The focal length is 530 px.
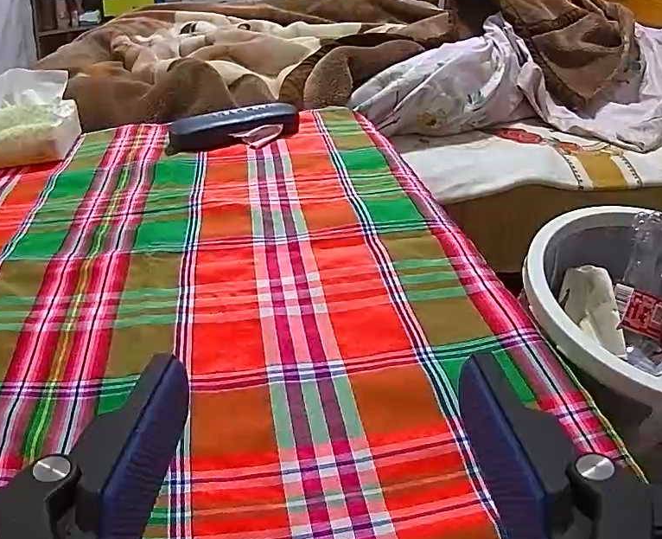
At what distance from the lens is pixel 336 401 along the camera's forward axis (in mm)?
267

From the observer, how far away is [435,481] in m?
0.225

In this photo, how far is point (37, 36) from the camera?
207.1 cm

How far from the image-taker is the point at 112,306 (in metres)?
0.326

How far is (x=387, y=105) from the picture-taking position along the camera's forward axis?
0.799 m

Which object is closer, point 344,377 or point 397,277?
point 344,377

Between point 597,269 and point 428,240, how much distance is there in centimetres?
15.0

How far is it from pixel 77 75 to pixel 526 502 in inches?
38.98

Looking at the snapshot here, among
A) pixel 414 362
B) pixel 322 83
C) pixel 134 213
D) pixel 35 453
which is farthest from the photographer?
pixel 322 83

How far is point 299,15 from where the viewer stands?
1531mm

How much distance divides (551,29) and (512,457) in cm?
116.3

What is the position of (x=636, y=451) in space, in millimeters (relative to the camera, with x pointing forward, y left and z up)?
(265, -179, -111)

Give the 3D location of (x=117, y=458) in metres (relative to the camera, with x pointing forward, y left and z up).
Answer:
(0.083, 0.037, -0.033)

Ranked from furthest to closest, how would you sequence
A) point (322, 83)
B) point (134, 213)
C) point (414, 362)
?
1. point (322, 83)
2. point (134, 213)
3. point (414, 362)

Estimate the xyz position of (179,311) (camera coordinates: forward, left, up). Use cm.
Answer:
(32.4, 9.5, -2.7)

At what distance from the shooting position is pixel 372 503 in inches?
8.51

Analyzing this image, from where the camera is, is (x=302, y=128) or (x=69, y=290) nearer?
(x=69, y=290)

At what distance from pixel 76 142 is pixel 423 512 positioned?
0.561m

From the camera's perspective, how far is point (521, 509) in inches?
3.11

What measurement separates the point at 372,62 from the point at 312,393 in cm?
67.8

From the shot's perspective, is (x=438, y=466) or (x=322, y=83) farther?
(x=322, y=83)

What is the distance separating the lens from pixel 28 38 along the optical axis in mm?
2009

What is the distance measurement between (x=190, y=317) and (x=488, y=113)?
0.757m
